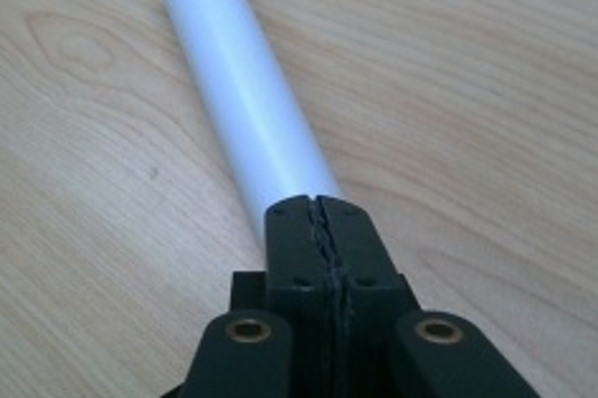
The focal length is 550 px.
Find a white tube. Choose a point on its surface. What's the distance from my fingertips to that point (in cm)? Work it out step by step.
Where the fingertips would meet: at (308, 247), depth ≈ 11.2 cm
White tube: at (236, 79), depth ≈ 15.4 cm
Ahead = object depth - fingertip depth = 15.4 - 11.2 = 4.2 cm
Right of the fingertips ≈ -1.7 cm
Down from the fingertips ≈ -4.4 cm
Straight-line distance = √(ahead² + right² + down²) = √(4.2² + (-1.7)² + (-4.4)²) = 6.3 cm
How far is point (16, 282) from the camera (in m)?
0.16
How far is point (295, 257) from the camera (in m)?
0.08
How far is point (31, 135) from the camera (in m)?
0.18
